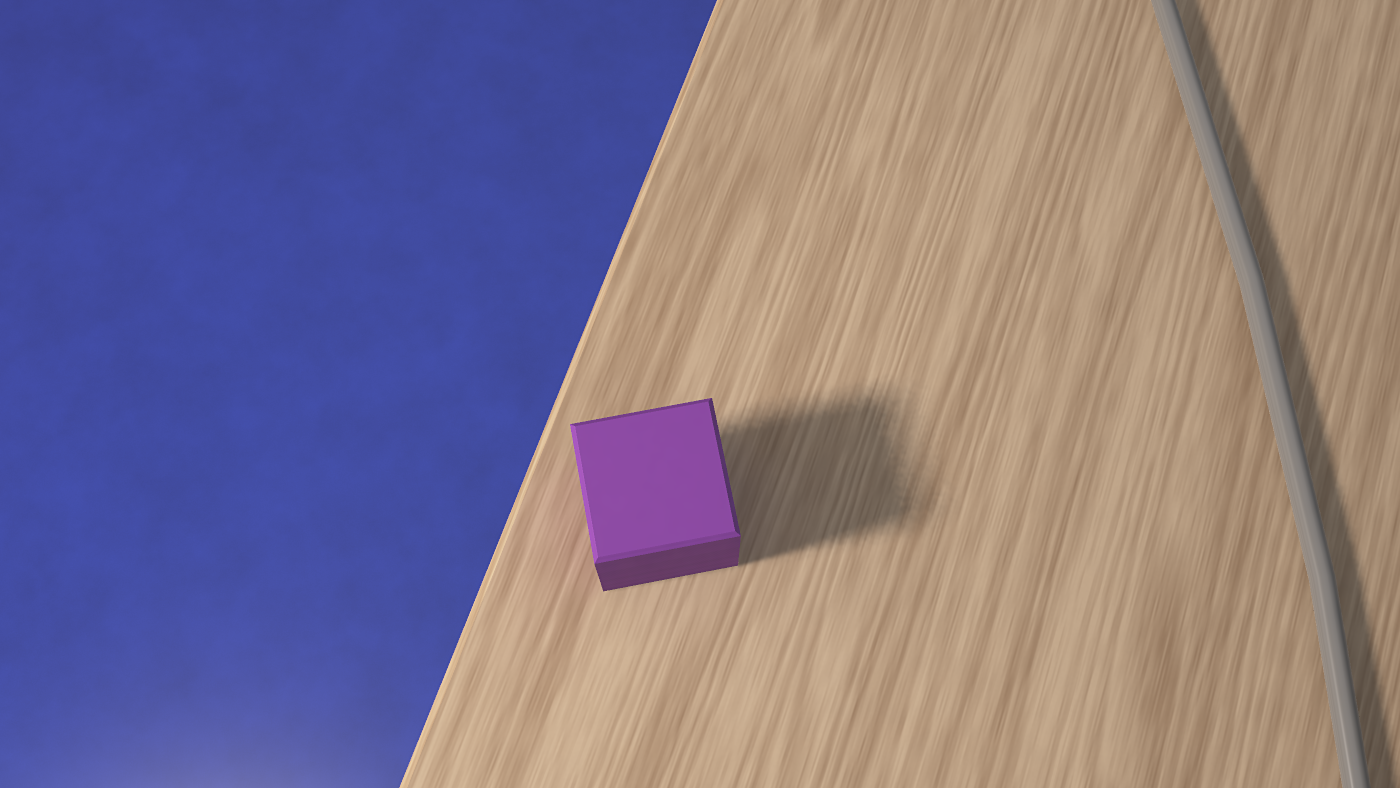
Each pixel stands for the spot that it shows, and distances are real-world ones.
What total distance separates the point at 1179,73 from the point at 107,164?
3.826ft

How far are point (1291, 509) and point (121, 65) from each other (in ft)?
4.145

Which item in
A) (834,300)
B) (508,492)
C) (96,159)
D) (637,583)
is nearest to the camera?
(637,583)

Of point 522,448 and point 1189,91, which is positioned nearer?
point 1189,91

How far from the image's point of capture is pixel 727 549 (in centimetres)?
31.6

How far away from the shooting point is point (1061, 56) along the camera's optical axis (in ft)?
1.235

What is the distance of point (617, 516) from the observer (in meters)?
0.307

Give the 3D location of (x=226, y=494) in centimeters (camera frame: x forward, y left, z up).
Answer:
(123.5, 39.0, -8.3)

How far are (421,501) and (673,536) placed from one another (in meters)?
0.955

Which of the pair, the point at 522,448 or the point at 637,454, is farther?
the point at 522,448

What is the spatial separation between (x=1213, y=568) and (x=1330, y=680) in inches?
1.31

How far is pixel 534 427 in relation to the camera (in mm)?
1253

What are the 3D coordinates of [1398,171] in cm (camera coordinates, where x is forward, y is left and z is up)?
(36.6, -17.0, 5.4)

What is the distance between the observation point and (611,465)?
0.311 metres

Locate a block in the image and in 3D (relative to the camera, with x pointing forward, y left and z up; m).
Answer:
[656,494], at (0.309, 0.009, -0.021)

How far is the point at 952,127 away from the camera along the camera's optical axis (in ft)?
1.215

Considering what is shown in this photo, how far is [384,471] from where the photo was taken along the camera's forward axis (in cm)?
124.1

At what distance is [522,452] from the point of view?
4.089ft
